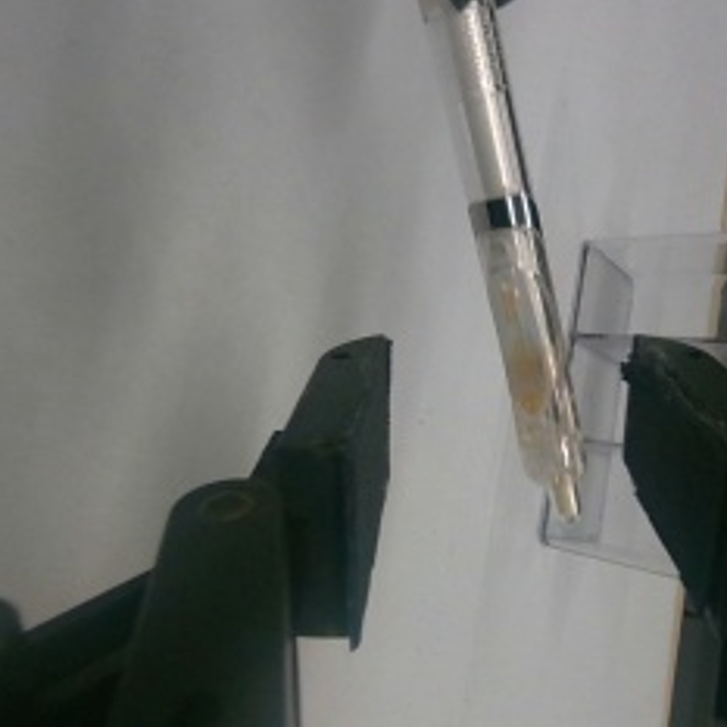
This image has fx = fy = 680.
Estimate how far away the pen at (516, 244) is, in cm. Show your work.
True span: about 1.0 cm
Edge pixels: (479, 253), (540, 240)
Apparent span = sqrt((540 - 479)^2 + (253 - 240)^2) = 62 px
Depth = focal length * true span / apparent span = 680 * 1.0 / 62 = 11.0 cm
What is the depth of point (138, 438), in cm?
12.9
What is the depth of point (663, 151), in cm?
35.0
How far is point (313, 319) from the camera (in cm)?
16.3
